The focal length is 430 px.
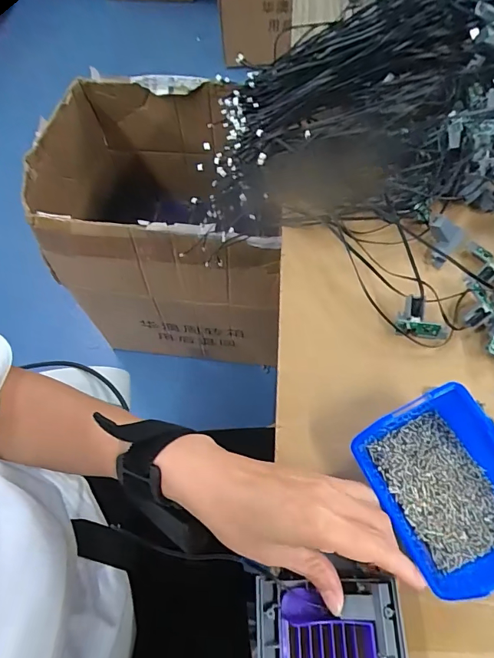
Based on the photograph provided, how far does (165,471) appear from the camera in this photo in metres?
0.270

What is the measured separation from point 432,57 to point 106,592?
56.0 cm

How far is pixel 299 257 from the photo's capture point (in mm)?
377

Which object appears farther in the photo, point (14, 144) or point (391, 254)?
point (14, 144)

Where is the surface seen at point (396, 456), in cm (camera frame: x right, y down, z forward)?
(10.4, 8.9, 29.7)

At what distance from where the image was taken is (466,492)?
0.286 meters

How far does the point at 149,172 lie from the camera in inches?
39.73

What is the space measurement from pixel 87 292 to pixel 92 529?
55.7 centimetres

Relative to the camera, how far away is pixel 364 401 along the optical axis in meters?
0.330

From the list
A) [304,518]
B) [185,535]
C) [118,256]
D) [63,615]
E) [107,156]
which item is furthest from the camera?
[107,156]

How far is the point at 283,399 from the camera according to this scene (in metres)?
0.337

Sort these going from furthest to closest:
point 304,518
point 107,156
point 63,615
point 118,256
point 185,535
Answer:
point 107,156
point 118,256
point 63,615
point 185,535
point 304,518

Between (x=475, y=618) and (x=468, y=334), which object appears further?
(x=468, y=334)

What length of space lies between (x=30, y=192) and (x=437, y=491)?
2.662 ft

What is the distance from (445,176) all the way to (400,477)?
0.848 ft

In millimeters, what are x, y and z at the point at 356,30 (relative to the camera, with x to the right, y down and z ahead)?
(108, -296, 425)

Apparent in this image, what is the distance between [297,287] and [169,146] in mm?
716

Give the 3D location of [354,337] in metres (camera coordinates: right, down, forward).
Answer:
(0.088, 0.007, 0.352)

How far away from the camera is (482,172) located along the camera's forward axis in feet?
1.225

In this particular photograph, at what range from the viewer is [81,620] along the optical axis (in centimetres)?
35.1

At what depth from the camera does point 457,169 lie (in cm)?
37.1

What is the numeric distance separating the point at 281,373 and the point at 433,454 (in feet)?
0.403

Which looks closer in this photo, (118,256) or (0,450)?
(0,450)
